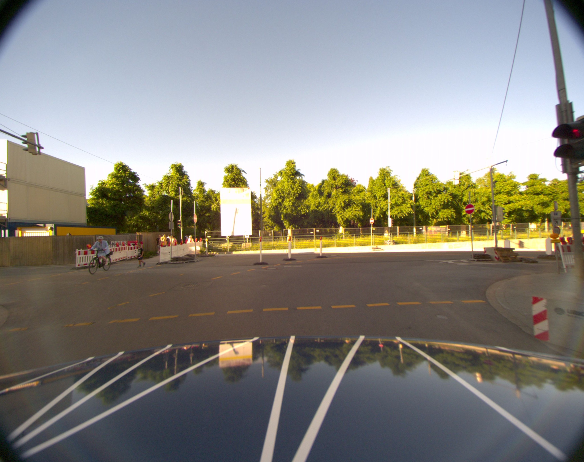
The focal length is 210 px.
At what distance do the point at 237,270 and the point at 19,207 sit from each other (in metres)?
18.5

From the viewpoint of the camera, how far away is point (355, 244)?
66.1ft

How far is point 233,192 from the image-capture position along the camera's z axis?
68.3ft

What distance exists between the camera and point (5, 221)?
46.9ft

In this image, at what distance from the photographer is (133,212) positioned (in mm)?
24089

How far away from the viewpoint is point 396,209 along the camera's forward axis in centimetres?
2681

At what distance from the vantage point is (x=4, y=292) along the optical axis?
281 inches

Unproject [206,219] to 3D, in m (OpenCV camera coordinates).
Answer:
(-13.24, -2.14, 31.15)

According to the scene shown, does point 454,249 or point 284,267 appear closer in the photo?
point 284,267

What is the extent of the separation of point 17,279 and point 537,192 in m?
57.8

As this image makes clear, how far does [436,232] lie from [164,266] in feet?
82.1

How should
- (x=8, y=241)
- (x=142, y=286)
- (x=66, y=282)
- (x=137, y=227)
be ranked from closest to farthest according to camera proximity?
(x=142, y=286) → (x=66, y=282) → (x=8, y=241) → (x=137, y=227)

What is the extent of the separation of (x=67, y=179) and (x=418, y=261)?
2987 cm

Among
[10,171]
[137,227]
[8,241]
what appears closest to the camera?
[8,241]

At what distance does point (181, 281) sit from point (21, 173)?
1882 centimetres

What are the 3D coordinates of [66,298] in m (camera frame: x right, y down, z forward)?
(-6.74, 1.93, 6.10)

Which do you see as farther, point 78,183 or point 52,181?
point 78,183

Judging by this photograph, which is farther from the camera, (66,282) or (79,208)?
(79,208)

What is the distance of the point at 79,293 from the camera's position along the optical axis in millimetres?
6578

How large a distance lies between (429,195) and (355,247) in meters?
18.5

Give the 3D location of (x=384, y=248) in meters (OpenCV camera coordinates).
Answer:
(9.09, 1.47, 20.47)

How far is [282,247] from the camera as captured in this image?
19.8 metres

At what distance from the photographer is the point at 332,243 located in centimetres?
1983
